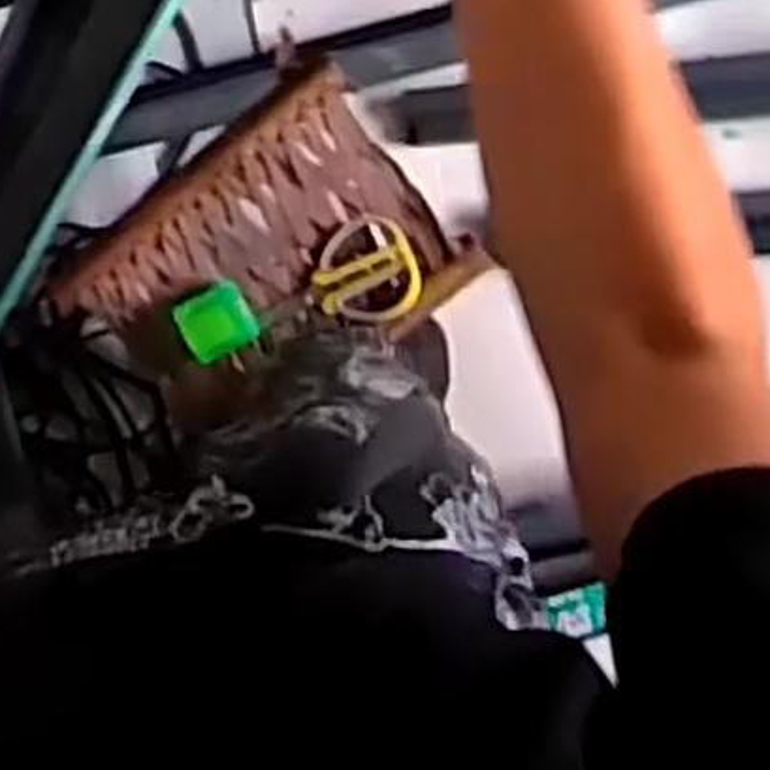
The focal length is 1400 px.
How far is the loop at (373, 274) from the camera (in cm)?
122.5
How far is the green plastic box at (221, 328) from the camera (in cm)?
123.7
